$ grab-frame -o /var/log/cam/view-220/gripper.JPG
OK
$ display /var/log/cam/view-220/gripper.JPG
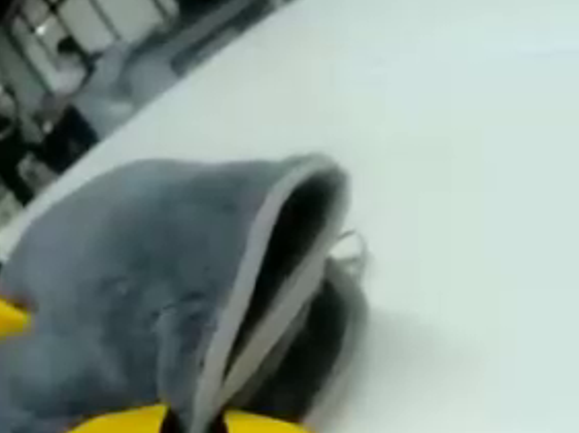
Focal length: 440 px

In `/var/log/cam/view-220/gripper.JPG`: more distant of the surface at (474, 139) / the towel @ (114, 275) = The surface at (474, 139)
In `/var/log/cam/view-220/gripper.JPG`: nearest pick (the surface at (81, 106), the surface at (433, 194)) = The surface at (433, 194)
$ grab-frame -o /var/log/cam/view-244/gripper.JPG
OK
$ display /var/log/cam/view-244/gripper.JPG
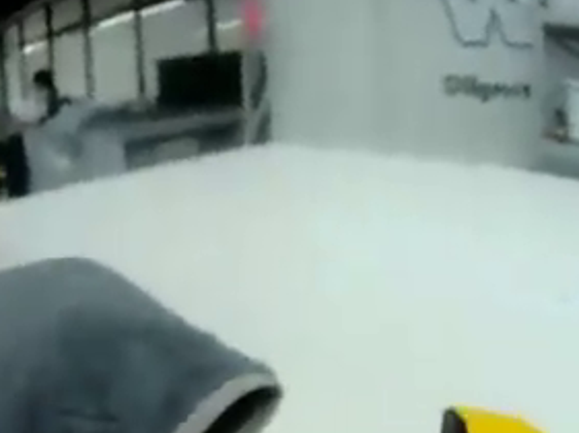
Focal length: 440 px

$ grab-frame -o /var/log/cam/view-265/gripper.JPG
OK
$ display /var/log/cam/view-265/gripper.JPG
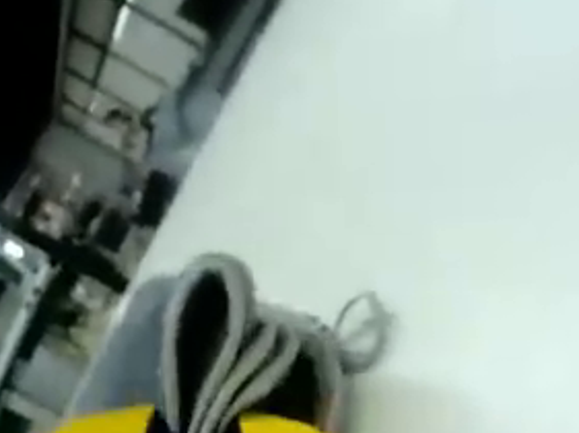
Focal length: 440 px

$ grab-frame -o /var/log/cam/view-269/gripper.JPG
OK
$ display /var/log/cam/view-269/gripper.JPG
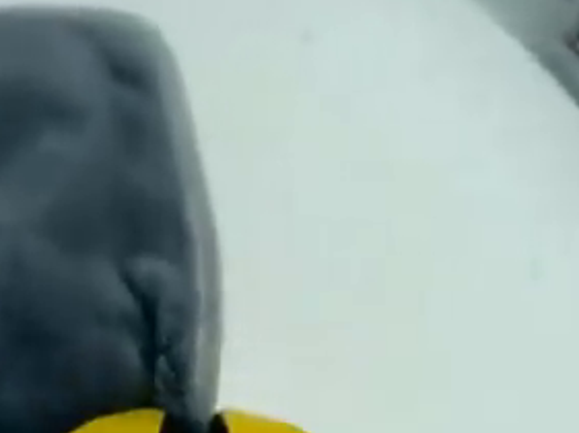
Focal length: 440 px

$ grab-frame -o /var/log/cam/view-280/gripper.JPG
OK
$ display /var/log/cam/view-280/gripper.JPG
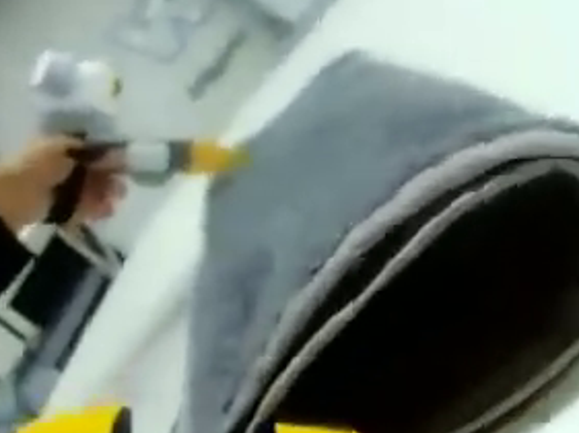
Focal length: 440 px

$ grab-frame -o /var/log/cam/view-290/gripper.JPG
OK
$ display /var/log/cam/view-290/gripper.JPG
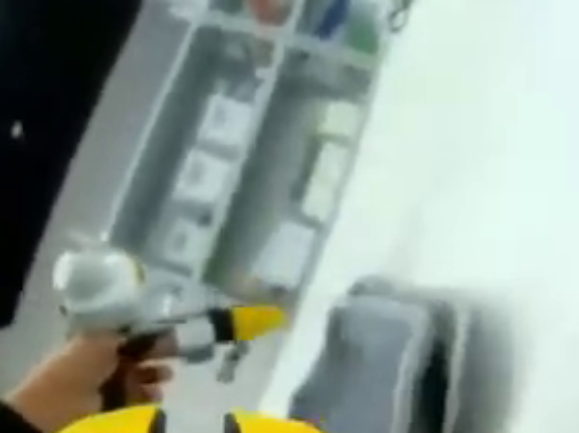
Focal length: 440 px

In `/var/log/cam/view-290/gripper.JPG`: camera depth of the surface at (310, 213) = 259.1cm
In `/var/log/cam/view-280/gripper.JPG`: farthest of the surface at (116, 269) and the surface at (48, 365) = The surface at (116, 269)
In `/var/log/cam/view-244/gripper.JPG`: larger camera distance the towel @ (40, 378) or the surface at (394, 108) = The surface at (394, 108)
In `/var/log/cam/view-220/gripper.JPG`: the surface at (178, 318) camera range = 12.1cm
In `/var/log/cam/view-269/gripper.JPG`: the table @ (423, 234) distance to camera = 23.3cm
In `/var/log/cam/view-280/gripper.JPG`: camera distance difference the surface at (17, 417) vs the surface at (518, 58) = 170.8cm
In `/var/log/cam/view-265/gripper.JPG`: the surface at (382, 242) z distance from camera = 18.7cm
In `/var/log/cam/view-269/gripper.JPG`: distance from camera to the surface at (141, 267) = 12.2cm
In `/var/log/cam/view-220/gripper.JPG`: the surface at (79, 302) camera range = 13.6cm
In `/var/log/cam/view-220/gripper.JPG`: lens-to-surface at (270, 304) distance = 12.0cm
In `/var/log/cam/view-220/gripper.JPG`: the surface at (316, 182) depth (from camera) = 13.3cm
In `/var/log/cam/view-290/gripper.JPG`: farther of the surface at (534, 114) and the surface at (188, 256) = The surface at (188, 256)
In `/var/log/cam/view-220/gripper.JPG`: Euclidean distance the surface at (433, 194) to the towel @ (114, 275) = 15.0cm
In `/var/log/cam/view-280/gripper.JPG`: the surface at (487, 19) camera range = 23.7cm
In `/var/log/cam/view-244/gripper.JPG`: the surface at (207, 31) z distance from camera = 366.6cm
